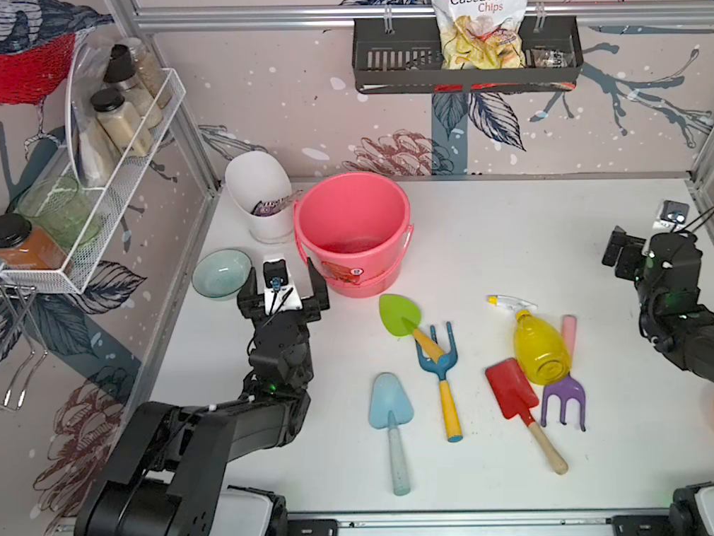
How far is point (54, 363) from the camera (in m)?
0.782
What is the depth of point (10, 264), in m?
0.635
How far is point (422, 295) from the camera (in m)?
1.031
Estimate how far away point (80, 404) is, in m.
0.828
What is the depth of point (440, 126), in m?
1.192
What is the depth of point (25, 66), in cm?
73.5
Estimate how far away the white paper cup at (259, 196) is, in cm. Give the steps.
Real span: about 19.9 cm
Opposite edges: (259, 150), (259, 243)
Span in pixels = 243 - 150 = 93 px
Focal length: about 510 px
Distance from the camera = focal length * real span / span in pixels = 510 * 19.9 / 93 = 109.1 cm
